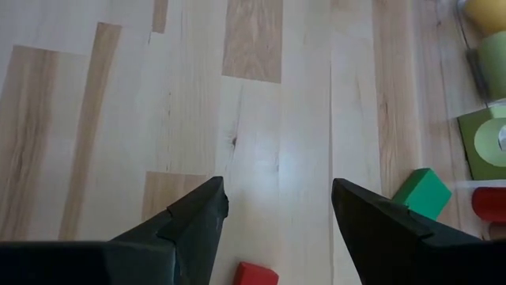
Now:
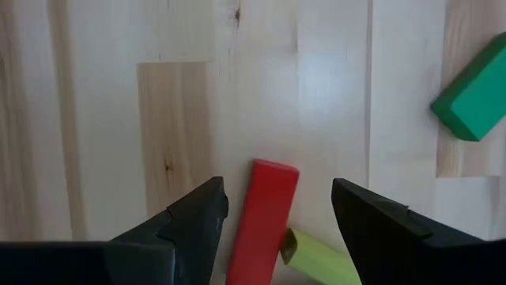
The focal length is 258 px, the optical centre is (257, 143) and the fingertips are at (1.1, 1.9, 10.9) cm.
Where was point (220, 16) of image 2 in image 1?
[221, 140]
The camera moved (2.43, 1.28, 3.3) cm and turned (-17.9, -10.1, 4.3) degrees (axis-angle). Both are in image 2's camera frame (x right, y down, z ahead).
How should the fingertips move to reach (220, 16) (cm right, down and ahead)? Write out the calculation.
Match in image 1: (221, 140)
Lens distortion: small
Corrected for the turn = (221, 140) rotated by (17.9, 10.1, -4.3) degrees = (263, 58)
Shift in x = 263 - 220 = 43 px
Pixels from centre = 263 - 257 = 6 px
Depth = (focal length × move right - pixels from centre × move ahead) / shift = (258 × 2.43 - 6 × 3.3) / 43 = (626.94 - 19.8) / 43 = 607.14 / 43 = 14.1 cm
Right of the camera = (x - centre x) × depth / focal length = (220 - 257) × 14.1 / 258 = -2.0 cm
Down from the camera = (y - centre y) × depth / focal length = (16 - 143) × 14.1 / 258 = -6.9 cm
Offset = (right, down, depth) - fingertips = (-2.0, -6.9, 14.1) - (1.1, 1.9, 10.9) = (-3.1, -8.8, 3.2) cm
Would closing now pinch that exact spot? no
